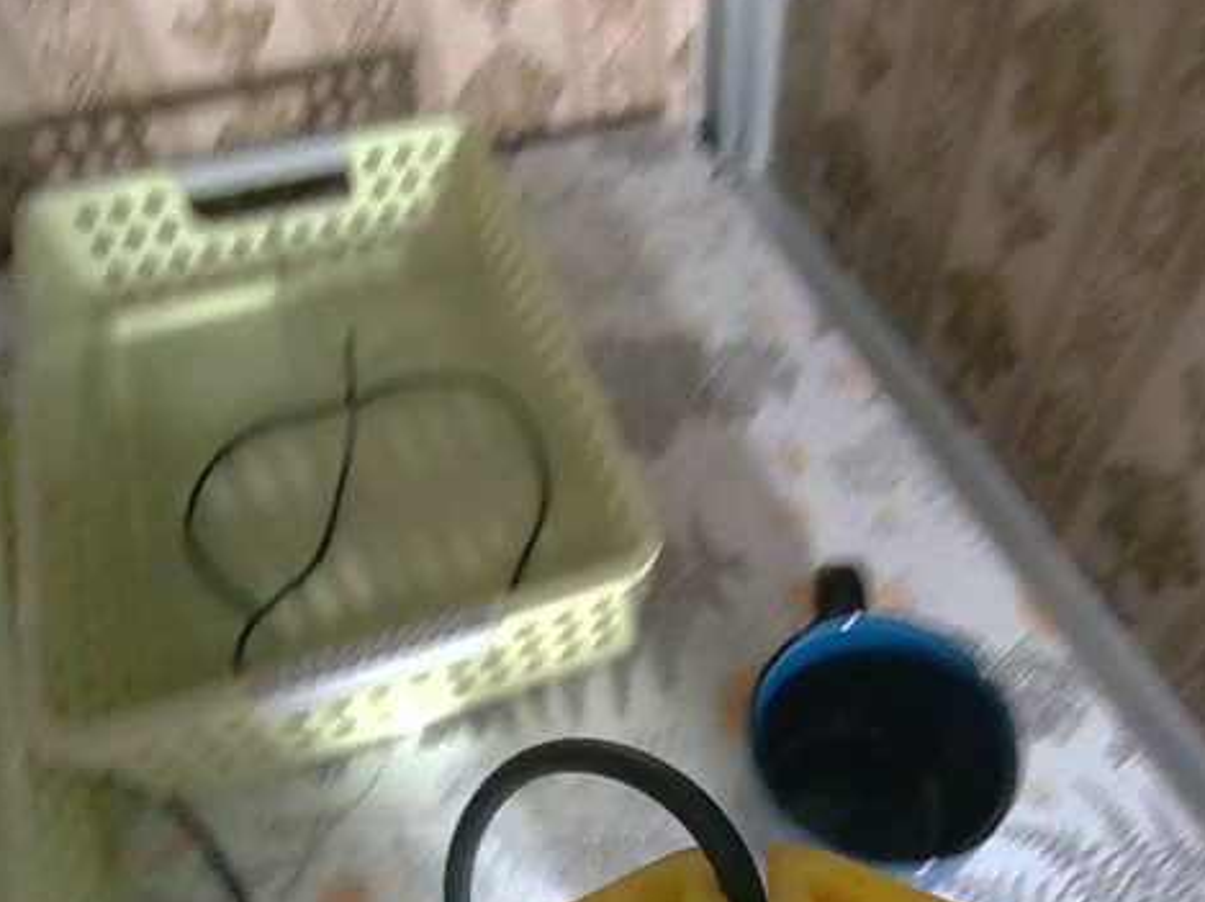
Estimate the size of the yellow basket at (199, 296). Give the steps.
Physical size: about 21.1 cm
Edge pixels: (19, 509), (599, 397)
Size in pixels = sqrt((599 - 19)^2 + (509 - 397)^2) = 591 px
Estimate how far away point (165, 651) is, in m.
0.411
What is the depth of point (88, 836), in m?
0.345
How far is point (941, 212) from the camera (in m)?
0.520
